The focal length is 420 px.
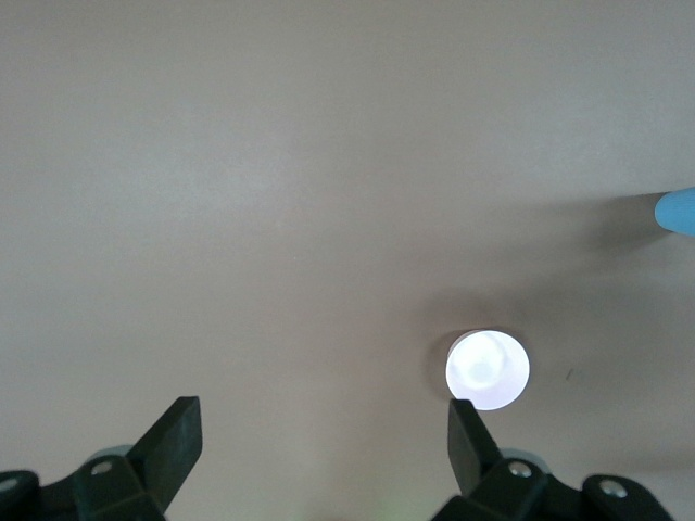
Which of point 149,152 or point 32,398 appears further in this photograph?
point 32,398

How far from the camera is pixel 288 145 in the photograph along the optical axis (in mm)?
601

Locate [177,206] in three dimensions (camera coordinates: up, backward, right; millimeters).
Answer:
(86, -617, -255)

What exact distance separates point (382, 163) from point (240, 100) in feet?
0.72

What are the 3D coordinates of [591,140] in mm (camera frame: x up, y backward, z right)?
(177, -593, 342)

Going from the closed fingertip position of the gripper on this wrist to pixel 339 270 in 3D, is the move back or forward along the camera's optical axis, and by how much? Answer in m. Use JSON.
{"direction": "forward", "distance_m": 0.464}

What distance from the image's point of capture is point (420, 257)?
623 millimetres

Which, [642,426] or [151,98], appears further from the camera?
[642,426]

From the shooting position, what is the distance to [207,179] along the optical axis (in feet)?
2.00

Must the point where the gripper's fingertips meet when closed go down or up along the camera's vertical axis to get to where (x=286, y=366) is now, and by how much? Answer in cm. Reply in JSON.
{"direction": "down", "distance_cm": 9.5}

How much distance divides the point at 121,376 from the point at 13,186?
1.066ft

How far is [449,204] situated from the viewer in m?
0.61

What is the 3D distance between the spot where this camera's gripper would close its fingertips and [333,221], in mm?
470

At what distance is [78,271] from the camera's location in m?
0.64

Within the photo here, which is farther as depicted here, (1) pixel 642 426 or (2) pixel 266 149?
(1) pixel 642 426

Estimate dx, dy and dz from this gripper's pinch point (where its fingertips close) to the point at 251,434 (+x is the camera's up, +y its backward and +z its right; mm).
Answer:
(-210, -507, -149)

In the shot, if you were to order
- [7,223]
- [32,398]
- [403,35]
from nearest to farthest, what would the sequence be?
[403,35]
[7,223]
[32,398]

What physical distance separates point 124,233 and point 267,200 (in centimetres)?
22.3

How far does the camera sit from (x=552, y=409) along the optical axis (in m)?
0.66

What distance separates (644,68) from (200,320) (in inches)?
28.86

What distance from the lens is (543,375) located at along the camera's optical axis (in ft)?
2.13

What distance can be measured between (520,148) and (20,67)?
2.352 feet

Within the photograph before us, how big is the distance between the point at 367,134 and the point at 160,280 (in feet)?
1.24

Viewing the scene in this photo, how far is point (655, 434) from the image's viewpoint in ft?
2.17

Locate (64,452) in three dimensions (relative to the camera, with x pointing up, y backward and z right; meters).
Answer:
(-0.306, -0.682, -0.468)

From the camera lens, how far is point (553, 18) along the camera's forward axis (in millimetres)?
569

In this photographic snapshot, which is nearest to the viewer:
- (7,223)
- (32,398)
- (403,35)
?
(403,35)
